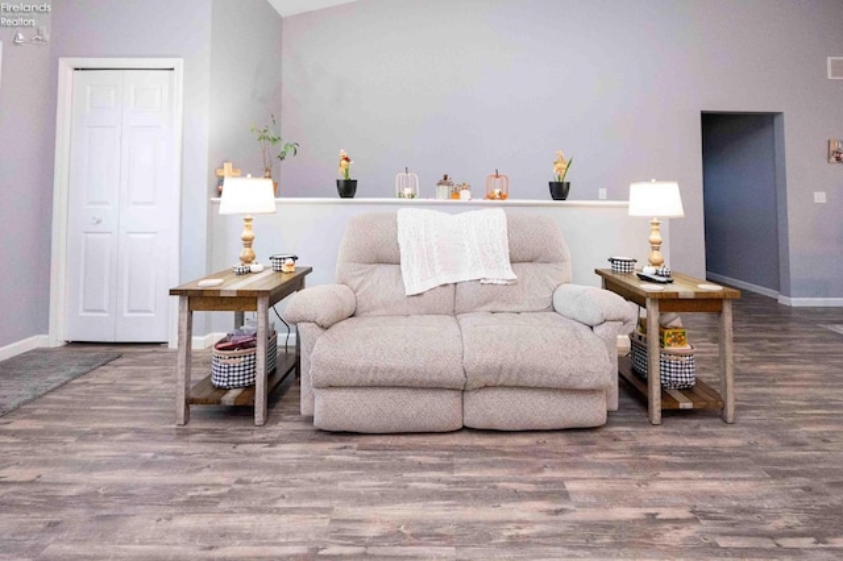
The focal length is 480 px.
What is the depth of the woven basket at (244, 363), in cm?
233.4
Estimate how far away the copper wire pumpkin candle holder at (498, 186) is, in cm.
506.2
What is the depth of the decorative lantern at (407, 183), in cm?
505.1
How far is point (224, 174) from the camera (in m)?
3.656
